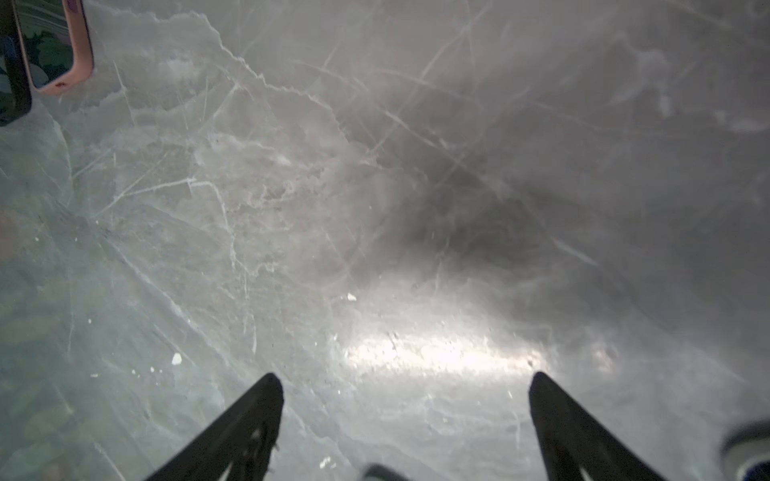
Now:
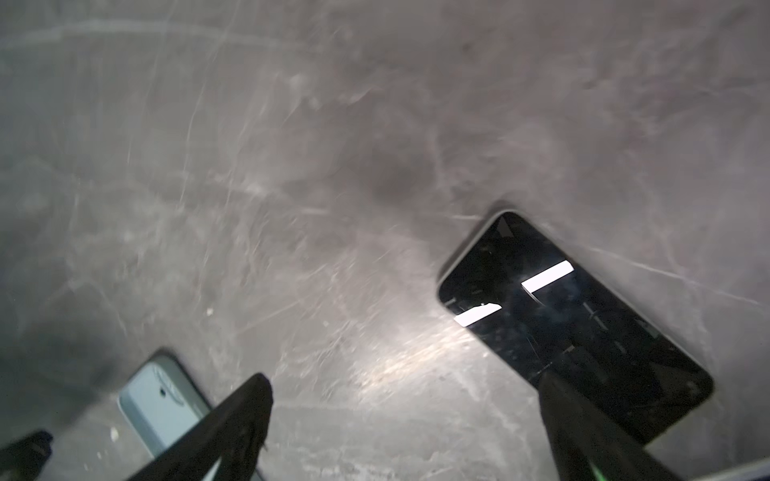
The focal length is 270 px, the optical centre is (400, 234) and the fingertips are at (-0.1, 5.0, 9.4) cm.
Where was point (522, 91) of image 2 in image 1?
out of view
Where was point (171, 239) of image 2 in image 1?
[340, 188]
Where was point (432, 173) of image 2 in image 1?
out of view
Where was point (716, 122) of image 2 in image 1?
out of view
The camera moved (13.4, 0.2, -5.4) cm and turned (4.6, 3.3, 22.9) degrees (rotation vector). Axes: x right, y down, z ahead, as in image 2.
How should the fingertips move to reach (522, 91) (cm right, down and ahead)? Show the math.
Match in image 1: out of view, so can't triangulate
Depth by eye ≈ 14.9 cm
Right of the camera ≈ 6.7 cm
Down from the camera ≈ -7.4 cm
From the fingertips = (right, down, depth) - fingertips = (6.7, -7.4, 14.9) - (-0.1, 5.0, 9.4) = (6.8, -12.4, 5.5) cm
Between the fingers? no
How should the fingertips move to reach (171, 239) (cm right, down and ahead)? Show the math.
Match in image 1: (340, 188)
Lens distortion: small
Without the rotation = (340, 188) rotated by (-4.6, -3.3, -22.9) degrees = (315, 239)
Shift in x = 315 - 171 = 144 px
Pixels from centre = 315 - 400 = -85 px
Depth = (focal length * move right - pixels from centre * move ahead) / shift = (270 * 13.4 - (-85) * (-5.4)) / 144 = (3618 - 459) / 144 = 3159 / 144 = 21.9 cm
Right of the camera ≈ -18.8 cm
Down from the camera ≈ 0.4 cm
From the fingertips = (right, down, depth) - fingertips = (-18.8, 0.4, 21.9) - (-0.1, 5.0, 9.4) = (-18.7, -4.6, 12.5) cm
Between the fingers? no
